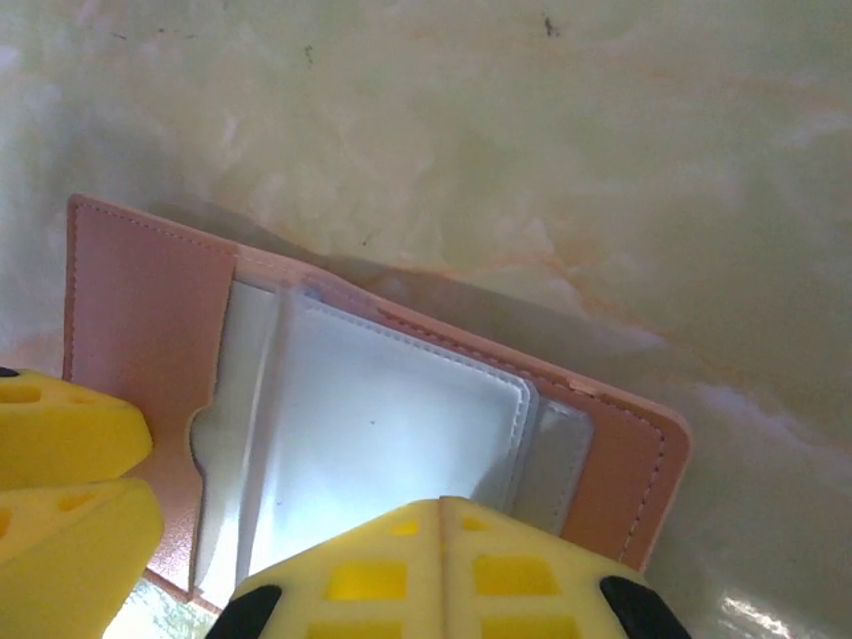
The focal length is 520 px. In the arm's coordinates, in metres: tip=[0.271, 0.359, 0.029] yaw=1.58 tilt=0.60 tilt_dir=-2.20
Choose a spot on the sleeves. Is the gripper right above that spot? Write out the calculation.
Sleeves: pixel (386, 439)
Going straight down, the gripper lands at: (458, 506)
Error right in the image ≈ -0.016 m
Error up in the image ≈ 0.011 m
Image right, in the arm's axes = (cos(yaw), sin(yaw)) = (cos(1.58), sin(1.58)) = (-0.009, 1.000)
Image up, in the arm's axes = (-sin(yaw), cos(yaw)) = (-1.000, -0.009)
Move = error right × image right + error up × image up = -0.016 × (-0.009, 1.000) + 0.011 × (-1.000, -0.009) = (-0.011, -0.016) m
New position = tip + move = (0.271, 0.359) + (-0.011, -0.016) = (0.260, 0.343) m
Distance to move = √((-0.011)² + (-0.016)²) = 0.019 m
Lined up (within 0.02 m)? 0.019 < 0.02, so yes
